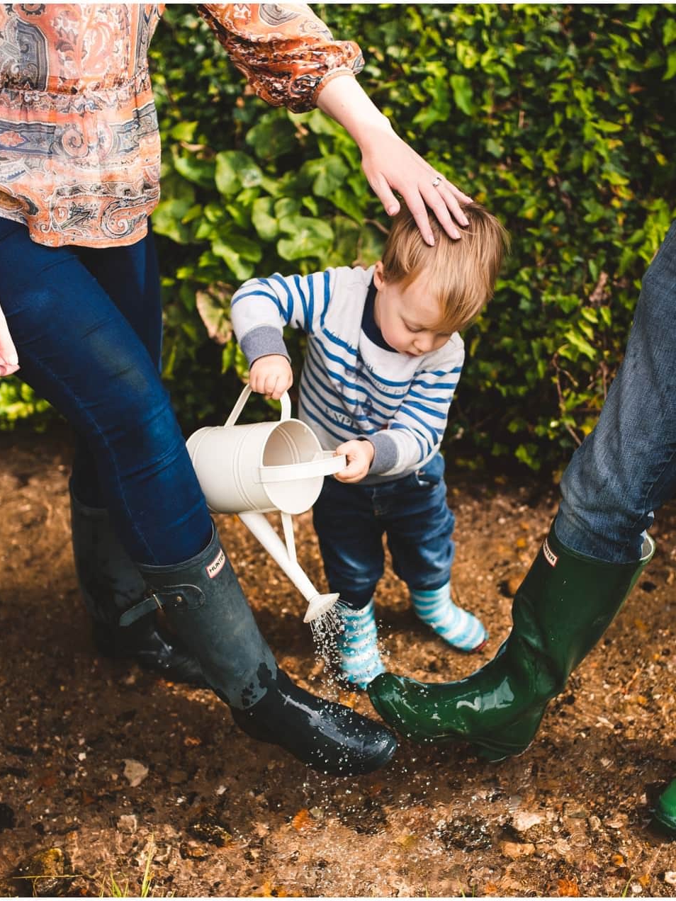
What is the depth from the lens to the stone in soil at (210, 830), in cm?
205.1
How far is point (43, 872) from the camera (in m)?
1.964
